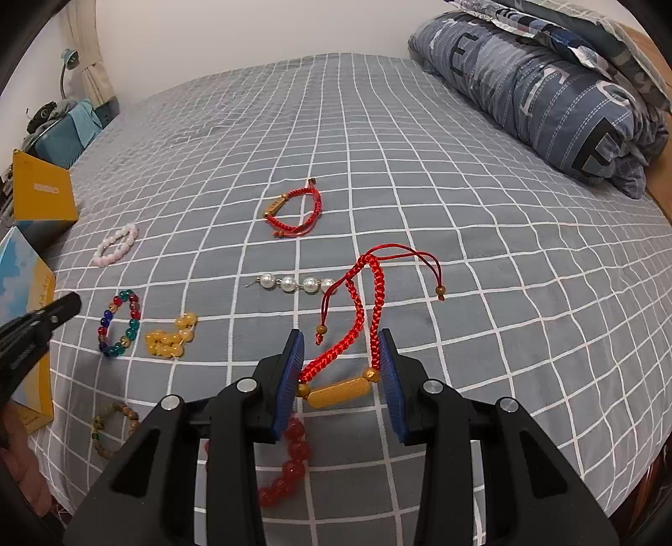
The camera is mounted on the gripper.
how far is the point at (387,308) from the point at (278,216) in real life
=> They're about 14.3 cm apart.
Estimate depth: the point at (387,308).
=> Looks like 18.6 cm.
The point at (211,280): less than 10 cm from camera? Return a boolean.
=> false
